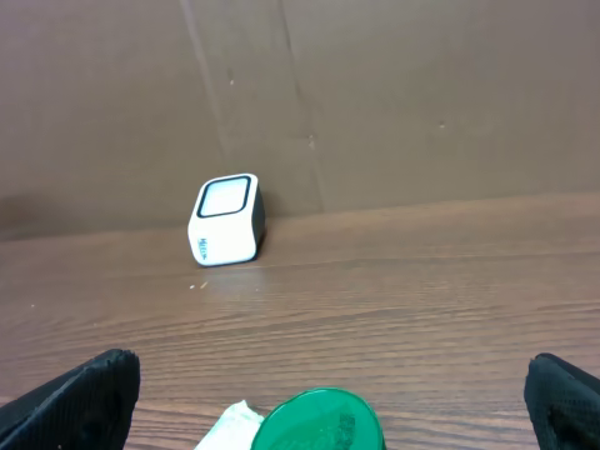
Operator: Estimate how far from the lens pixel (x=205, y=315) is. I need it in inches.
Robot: 18.3 in
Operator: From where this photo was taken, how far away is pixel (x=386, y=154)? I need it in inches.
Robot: 23.2 in
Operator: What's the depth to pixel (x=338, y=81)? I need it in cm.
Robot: 56.2 cm
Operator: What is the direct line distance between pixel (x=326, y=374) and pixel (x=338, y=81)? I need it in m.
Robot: 0.394 m
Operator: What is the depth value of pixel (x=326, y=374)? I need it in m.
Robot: 0.343 m
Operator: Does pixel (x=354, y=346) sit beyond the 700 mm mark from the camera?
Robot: No
